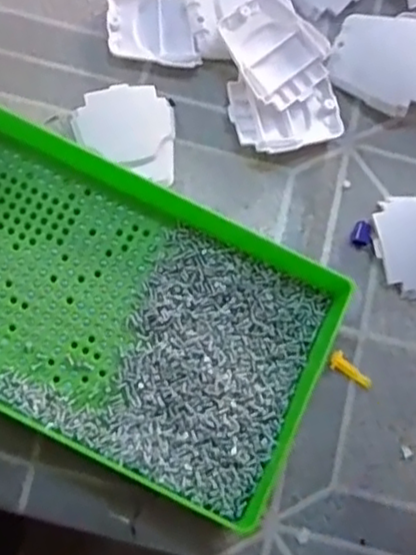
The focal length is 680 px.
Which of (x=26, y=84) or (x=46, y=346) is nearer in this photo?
(x=46, y=346)

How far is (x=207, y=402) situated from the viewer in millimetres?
364

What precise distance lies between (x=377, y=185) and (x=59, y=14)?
0.744ft

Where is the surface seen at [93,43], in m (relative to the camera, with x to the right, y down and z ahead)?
(-0.072, -0.147, 0.421)

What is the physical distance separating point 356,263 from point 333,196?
0.143ft

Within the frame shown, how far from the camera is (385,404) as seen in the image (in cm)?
40.1

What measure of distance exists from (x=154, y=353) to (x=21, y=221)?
0.349ft

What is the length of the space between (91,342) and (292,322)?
0.373 feet

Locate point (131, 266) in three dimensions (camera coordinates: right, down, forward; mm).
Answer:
(-44, -6, 385)

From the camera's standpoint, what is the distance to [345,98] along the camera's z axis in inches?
17.22

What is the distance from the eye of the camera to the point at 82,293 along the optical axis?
1.238ft

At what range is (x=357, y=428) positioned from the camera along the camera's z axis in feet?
1.297

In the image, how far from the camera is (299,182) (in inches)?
16.73

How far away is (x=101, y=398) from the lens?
1.191 ft

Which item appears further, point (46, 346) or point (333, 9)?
point (333, 9)

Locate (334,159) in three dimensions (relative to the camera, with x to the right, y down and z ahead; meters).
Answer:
(0.078, -0.073, 0.429)

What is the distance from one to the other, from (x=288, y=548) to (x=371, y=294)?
0.152 metres

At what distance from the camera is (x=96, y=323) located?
14.72 inches

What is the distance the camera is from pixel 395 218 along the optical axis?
0.419 m

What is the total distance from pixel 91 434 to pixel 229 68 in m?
0.237
